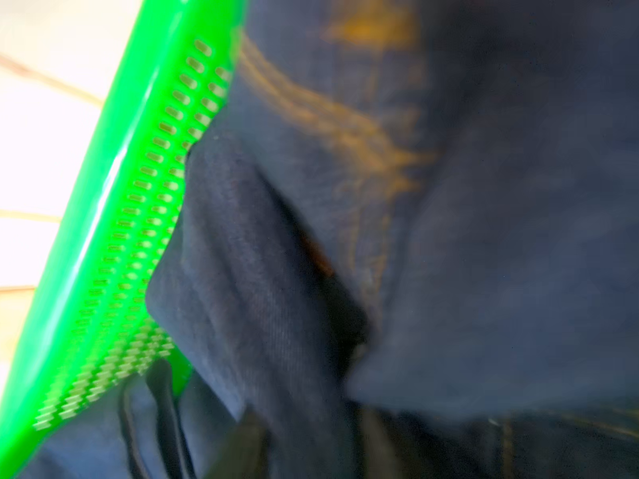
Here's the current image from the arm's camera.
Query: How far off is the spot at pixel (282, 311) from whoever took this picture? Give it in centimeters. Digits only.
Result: 8.4
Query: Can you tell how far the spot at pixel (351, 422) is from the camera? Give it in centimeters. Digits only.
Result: 8.1
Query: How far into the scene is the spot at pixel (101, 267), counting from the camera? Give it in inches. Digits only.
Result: 5.3
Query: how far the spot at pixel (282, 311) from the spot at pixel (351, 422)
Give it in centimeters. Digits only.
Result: 3.7
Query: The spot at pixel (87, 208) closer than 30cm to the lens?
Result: yes
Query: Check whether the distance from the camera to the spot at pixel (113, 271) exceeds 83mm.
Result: yes
